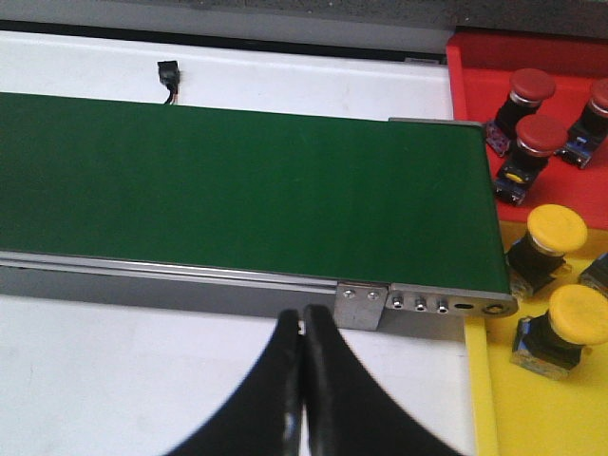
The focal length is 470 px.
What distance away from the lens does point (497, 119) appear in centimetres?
44.0

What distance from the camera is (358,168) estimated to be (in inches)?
13.92

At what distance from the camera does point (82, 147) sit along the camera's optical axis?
14.30 inches

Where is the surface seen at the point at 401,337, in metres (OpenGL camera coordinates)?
(0.075, -0.090, -0.349)

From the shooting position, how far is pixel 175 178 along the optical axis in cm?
34.7

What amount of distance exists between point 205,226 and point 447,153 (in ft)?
0.630

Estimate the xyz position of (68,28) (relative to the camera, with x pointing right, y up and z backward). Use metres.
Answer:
(-0.278, 0.225, -0.565)

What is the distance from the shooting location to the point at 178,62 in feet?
1.752

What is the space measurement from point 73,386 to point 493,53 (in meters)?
0.504

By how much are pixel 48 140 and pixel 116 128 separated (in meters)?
0.051

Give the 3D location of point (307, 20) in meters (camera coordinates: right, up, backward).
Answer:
(0.007, 0.217, -0.518)

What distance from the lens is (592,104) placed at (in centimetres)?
40.1

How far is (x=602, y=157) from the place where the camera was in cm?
45.3

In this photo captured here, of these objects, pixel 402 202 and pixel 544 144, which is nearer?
pixel 402 202

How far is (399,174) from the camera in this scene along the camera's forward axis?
0.351 metres

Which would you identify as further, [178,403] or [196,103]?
[196,103]

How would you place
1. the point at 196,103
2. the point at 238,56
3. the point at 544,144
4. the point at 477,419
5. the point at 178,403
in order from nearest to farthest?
the point at 477,419 < the point at 178,403 < the point at 544,144 < the point at 196,103 < the point at 238,56

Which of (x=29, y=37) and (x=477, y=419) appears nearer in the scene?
(x=477, y=419)

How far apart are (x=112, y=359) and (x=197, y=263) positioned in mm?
105

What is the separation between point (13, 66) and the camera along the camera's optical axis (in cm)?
52.9

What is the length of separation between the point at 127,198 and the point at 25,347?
134 mm

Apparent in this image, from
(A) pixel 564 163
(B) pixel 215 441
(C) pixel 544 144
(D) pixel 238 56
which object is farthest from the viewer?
(D) pixel 238 56

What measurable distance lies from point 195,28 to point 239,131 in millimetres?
241
